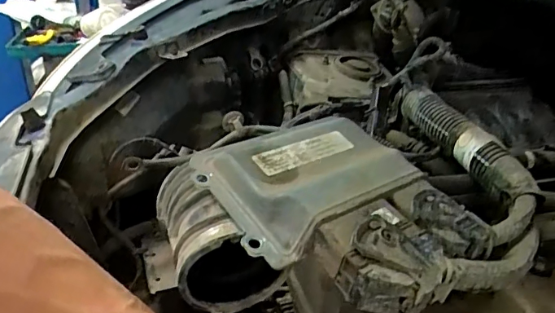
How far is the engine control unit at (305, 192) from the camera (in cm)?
32.3
